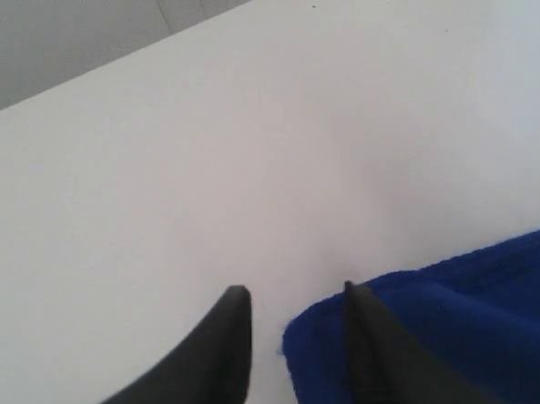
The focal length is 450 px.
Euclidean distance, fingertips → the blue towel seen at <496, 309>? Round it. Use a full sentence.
The separation between the fingertips and the blue towel seen at <496, 309> measures 10 centimeters.
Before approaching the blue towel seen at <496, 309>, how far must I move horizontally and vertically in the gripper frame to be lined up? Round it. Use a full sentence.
The sideways and vertical offset from the gripper's axis to the blue towel seen at <496, 309> is 8 centimeters to the right and 3 centimeters down.
